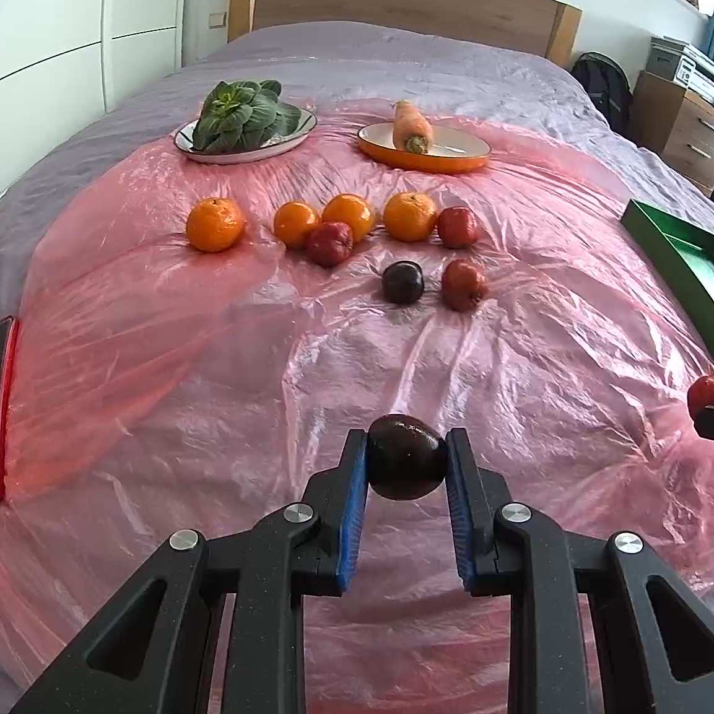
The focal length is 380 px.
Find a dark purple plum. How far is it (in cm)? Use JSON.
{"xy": [406, 456], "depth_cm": 11.0}
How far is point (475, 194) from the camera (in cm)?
33.7
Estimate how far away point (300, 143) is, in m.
0.42
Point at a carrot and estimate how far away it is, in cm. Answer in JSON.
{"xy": [423, 145], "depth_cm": 39.0}
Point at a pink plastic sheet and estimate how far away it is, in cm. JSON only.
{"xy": [464, 358], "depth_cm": 21.2}
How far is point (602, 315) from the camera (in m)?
0.25
